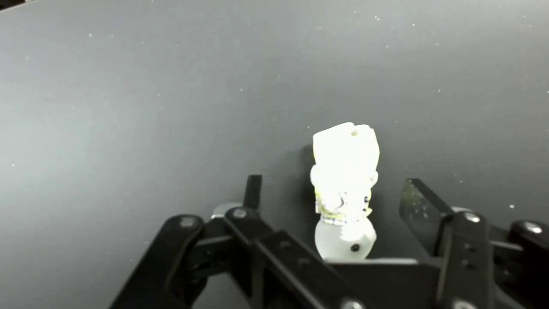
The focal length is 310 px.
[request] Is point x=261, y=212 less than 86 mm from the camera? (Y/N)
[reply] N.
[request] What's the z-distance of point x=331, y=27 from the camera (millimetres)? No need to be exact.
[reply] 196
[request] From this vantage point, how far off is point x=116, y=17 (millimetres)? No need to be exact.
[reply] 192
